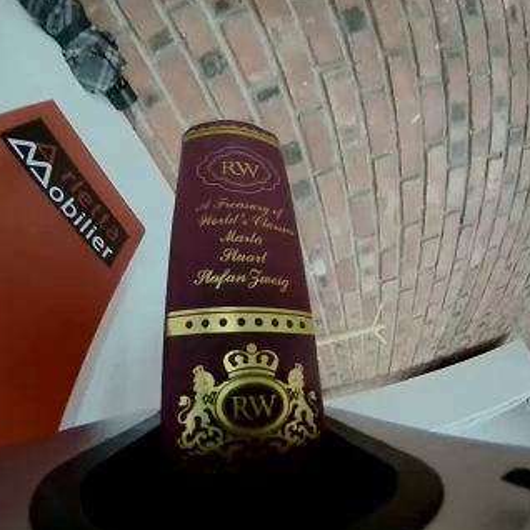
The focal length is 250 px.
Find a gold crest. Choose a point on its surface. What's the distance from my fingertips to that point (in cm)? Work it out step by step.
Where the fingertips would meet: pixel (253, 403), depth: about 11.0 cm
Gold crest: pixel (257, 412), depth: about 8.0 cm
Ahead = object depth - fingertip depth = 8.0 - 11.0 = -3.0 cm
Right of the fingertips: about -0.1 cm
Down from the fingertips: about -1.1 cm
Straight-line distance = sqrt(ahead^2 + right^2 + down^2) = sqrt((-3.0)^2 + (-0.1)^2 + (-1.1)^2) = 3.2 cm
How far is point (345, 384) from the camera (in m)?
1.170
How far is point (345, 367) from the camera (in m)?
1.032
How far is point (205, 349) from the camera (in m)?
0.086
